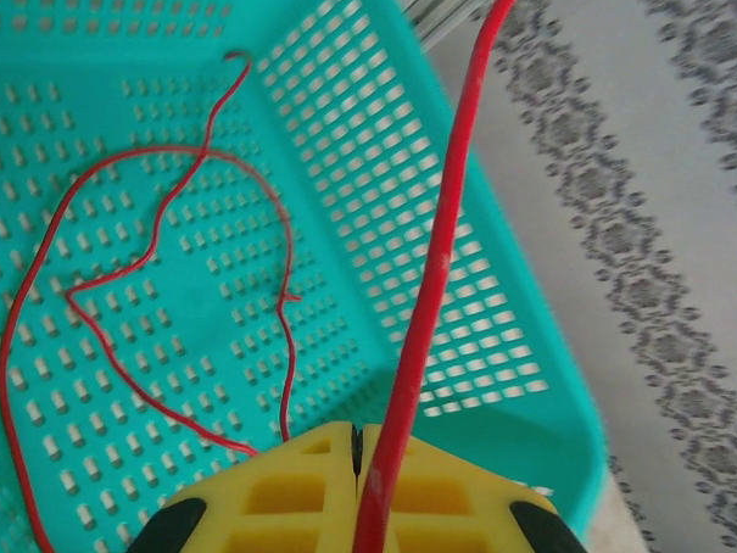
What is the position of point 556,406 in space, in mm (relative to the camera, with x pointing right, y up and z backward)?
(103, -71, -265)

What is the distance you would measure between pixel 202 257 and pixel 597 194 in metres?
0.390

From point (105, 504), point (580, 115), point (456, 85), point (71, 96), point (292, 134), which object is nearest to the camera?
point (105, 504)

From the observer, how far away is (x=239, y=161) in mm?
277

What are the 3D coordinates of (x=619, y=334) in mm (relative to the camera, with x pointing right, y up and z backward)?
(259, -60, -500)

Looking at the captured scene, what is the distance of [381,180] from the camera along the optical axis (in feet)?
0.920

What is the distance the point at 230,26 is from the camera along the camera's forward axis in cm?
27.6

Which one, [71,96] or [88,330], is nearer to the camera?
[88,330]

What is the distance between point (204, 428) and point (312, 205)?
14.8cm

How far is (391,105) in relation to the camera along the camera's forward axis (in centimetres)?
26.5

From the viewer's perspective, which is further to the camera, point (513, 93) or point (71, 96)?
point (513, 93)

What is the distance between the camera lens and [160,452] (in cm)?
20.7

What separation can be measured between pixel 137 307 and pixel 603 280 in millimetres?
443

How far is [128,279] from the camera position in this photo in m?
0.220

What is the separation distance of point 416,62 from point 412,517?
0.241 m

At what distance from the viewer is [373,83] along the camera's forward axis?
26.7 centimetres

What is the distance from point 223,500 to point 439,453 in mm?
34

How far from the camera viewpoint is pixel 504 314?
0.266 metres

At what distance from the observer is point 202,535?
0.183 ft

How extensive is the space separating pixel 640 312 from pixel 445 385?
29.2 centimetres

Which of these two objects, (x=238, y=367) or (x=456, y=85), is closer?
(x=238, y=367)

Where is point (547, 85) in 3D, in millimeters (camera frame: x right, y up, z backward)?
(175, 186, -470)

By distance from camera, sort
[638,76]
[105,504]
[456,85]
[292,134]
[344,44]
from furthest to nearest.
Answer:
[456,85], [638,76], [292,134], [344,44], [105,504]
